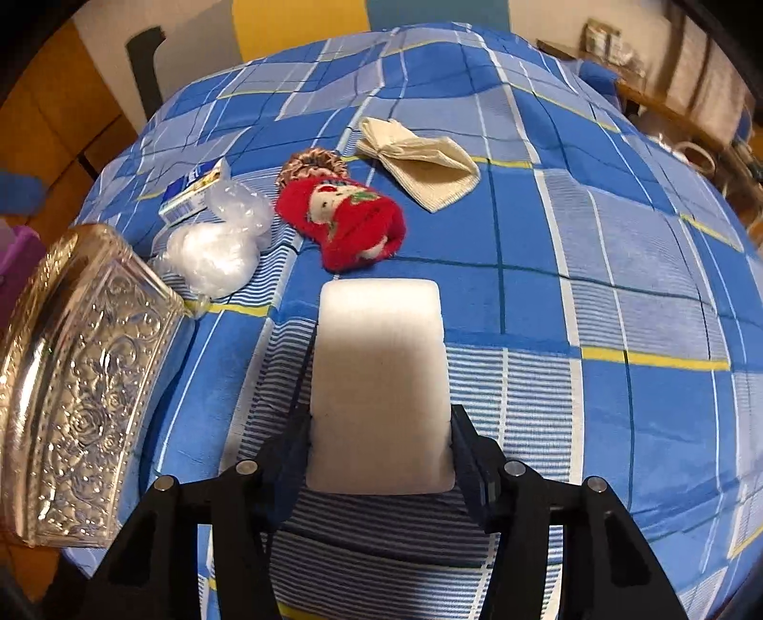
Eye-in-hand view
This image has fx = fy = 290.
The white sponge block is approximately 5.6 centimetres in width.
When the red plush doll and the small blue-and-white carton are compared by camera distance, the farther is the small blue-and-white carton.
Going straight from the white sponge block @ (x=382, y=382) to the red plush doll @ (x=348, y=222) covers 7.9 centimetres.
